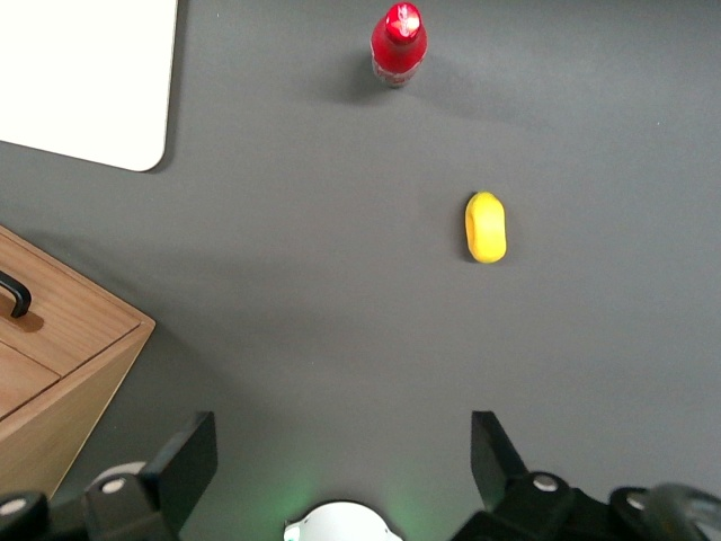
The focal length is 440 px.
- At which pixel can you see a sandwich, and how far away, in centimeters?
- not in view
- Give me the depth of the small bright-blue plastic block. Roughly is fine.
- not in the image
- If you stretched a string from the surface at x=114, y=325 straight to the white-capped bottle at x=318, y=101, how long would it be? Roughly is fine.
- can't see any white-capped bottle
- How far is the bottle from me, looking through this camera? Roughly is fine.
- ~33cm
- how far away is the cabinet from the camera in this shot
Roughly is fine.
- ~42cm
